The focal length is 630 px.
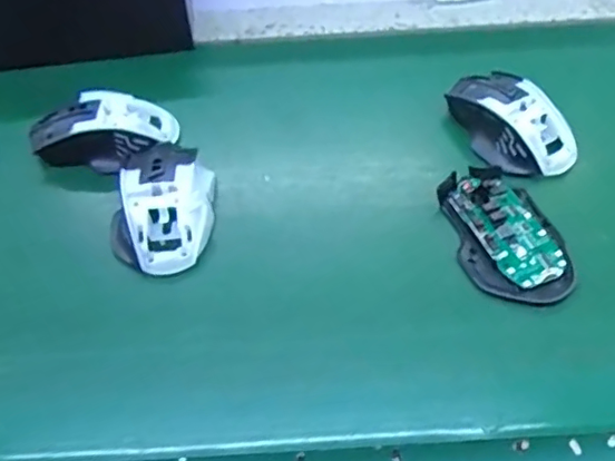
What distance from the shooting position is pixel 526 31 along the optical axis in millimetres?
598

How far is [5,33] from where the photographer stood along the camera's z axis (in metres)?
0.65

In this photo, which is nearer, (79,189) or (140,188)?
(140,188)

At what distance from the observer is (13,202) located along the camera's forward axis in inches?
19.58

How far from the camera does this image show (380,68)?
56.9cm

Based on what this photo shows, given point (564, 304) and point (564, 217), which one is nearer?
point (564, 304)

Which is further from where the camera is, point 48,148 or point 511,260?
point 48,148

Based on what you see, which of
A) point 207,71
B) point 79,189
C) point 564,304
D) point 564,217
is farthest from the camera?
point 207,71

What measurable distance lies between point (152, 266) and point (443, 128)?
263mm

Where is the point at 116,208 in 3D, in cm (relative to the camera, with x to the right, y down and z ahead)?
(-14.4, -1.6, 47.5)

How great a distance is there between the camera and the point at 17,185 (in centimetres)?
50.6

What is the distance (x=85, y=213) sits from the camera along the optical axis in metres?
0.48

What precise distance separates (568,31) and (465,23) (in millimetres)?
97

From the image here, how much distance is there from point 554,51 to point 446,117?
0.443 feet

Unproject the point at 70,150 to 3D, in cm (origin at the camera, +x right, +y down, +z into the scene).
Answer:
(-19.0, -6.4, 50.6)

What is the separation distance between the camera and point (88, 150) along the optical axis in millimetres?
504

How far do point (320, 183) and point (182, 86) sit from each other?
17.9cm

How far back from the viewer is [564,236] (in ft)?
1.46

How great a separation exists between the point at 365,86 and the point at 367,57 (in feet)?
0.10

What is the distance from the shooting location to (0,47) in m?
0.68

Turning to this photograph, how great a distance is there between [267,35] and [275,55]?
1.67 inches

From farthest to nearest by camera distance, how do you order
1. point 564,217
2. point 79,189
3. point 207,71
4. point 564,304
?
point 207,71, point 79,189, point 564,217, point 564,304

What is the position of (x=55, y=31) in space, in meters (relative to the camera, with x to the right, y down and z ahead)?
(-0.259, -0.204, 0.648)
